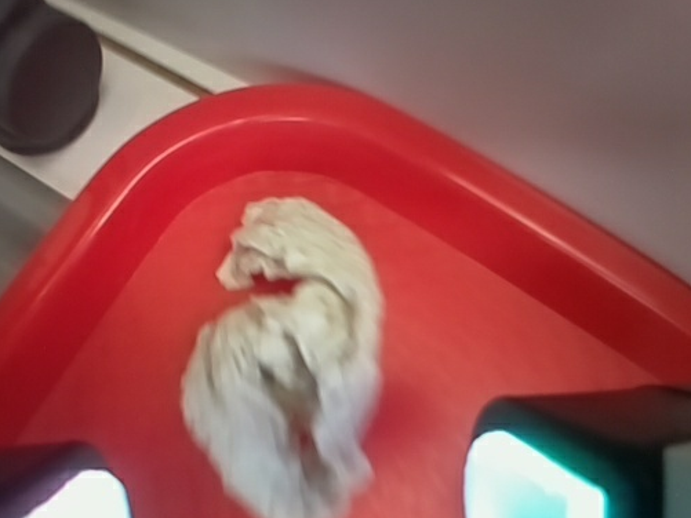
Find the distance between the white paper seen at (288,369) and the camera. I'd estimate 9.7 cm.
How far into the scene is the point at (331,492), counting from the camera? That's 9.6 cm.
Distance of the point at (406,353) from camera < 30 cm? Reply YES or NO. YES
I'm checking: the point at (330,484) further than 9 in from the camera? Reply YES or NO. NO
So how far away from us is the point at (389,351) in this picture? Maybe 12.4 cm.
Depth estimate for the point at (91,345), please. Somewhere near 11.6 cm.
